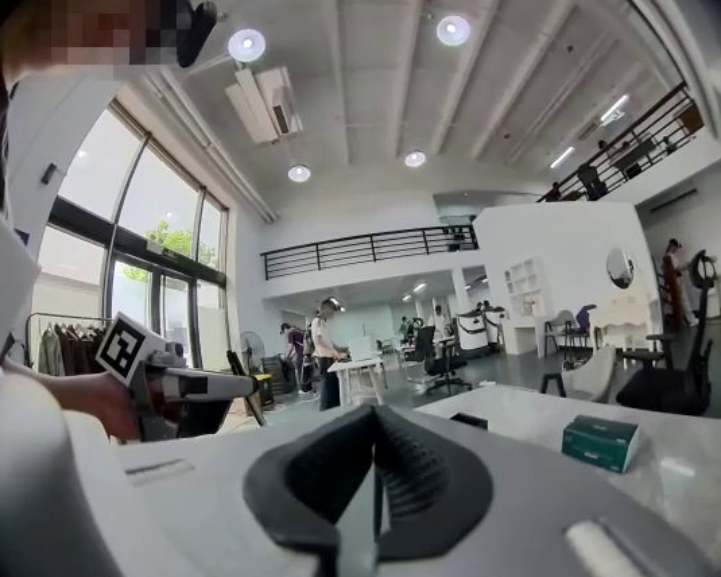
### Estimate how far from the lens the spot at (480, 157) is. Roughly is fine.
roughly 231in

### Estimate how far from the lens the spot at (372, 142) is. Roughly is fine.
roughly 210in

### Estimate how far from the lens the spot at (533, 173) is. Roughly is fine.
roughly 235in

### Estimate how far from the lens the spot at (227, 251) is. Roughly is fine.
roughly 172in

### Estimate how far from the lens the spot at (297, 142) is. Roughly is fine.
roughly 187in

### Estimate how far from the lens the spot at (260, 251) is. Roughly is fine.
roughly 221in

